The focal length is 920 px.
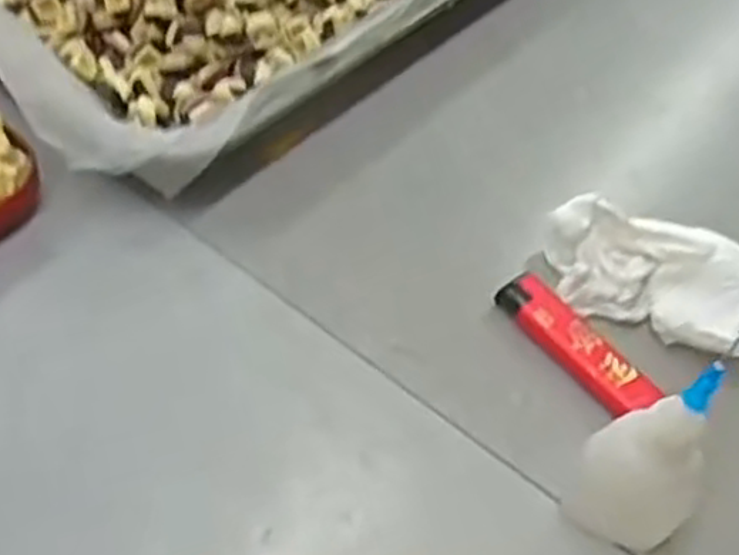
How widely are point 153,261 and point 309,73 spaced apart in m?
0.104

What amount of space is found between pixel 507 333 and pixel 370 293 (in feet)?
0.178

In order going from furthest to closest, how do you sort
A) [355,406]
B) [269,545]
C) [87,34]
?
[87,34] > [355,406] > [269,545]

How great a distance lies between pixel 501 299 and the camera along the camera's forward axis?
0.359 meters

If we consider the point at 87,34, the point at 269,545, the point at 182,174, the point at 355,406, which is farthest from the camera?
the point at 87,34

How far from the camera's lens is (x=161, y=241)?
0.357 meters

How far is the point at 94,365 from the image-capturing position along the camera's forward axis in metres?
0.321

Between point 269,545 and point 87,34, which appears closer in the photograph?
point 269,545

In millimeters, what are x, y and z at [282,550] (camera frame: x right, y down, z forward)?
(-27, 84, 293)

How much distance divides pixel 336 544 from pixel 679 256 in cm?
17.1

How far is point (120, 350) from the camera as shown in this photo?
1.069 ft

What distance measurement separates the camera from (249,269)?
1.161ft

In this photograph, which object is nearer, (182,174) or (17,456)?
(17,456)

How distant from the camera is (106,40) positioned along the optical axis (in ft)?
1.297

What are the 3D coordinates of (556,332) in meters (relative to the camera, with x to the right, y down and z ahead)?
(0.069, 0.020, 0.345)

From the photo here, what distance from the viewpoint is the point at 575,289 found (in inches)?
14.18

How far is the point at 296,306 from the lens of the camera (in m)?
0.345

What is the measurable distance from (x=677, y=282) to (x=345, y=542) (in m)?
0.164

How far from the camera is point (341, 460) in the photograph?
31.1 centimetres

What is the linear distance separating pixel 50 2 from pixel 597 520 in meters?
0.305

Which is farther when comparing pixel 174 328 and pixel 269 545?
pixel 174 328

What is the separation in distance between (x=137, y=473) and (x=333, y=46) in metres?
0.200

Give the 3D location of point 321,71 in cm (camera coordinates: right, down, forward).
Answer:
(-2.1, -8.8, 38.6)
